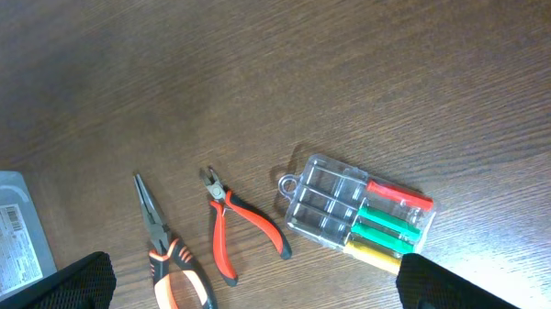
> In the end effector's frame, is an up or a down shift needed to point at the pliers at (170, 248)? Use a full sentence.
For pointing at the pliers at (170, 248), the required vertical shift in gripper coordinates is down.
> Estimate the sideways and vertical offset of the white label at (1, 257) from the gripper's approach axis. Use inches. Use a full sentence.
The in-plane displacement from the gripper axis to the white label at (1, 257) amounts to 9.0 in to the left and 4.7 in down.
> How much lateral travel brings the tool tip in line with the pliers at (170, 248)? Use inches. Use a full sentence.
The left-right offset of the pliers at (170, 248) with respect to the end effector is 3.2 in to the left.
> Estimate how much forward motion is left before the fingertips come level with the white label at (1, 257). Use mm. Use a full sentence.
Along where the gripper points, the separation between its tips and the white label at (1, 257) is 132 mm.
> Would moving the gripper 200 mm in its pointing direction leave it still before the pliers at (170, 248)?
No.
